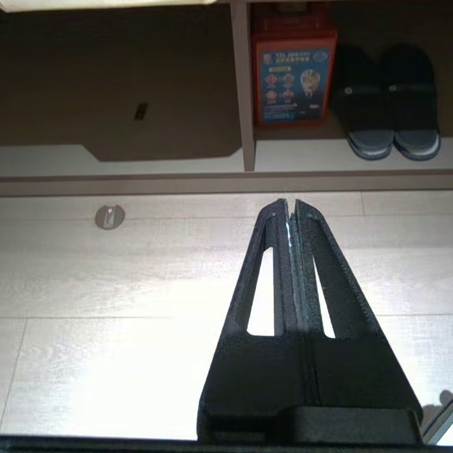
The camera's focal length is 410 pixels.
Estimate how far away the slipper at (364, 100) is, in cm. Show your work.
Real span ≈ 9.4 cm
Endpoints: (334, 109), (381, 96)
Apparent span = √((381 - 334)² + (109 - 96)²) = 49 px
Distance from the camera = focal length · real span / apparent span = 410 · 9.4 / 49 = 78.7 cm
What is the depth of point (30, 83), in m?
0.869
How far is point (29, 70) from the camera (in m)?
0.885
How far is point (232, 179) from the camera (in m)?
0.781
